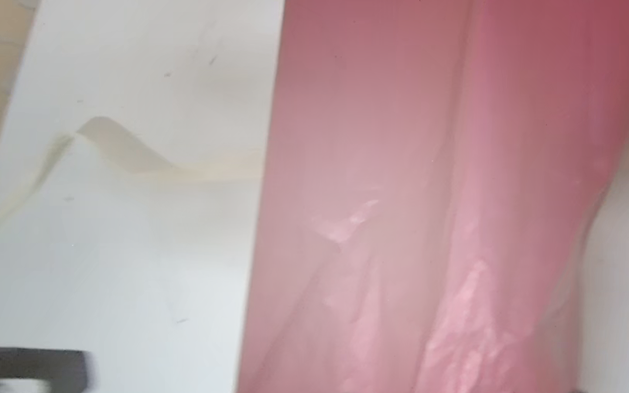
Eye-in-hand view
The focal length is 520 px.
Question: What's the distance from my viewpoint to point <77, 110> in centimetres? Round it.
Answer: roughly 53 centimeters

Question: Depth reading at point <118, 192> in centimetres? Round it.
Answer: roughly 46 centimeters

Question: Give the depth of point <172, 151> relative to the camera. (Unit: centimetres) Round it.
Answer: roughly 42 centimeters

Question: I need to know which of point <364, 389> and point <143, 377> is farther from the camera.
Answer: point <143, 377>

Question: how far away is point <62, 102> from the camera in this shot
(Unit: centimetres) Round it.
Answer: roughly 55 centimeters

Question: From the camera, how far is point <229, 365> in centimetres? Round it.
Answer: roughly 35 centimeters

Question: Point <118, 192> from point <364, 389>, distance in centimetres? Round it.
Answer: roughly 28 centimeters

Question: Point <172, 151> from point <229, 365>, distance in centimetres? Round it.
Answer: roughly 16 centimeters

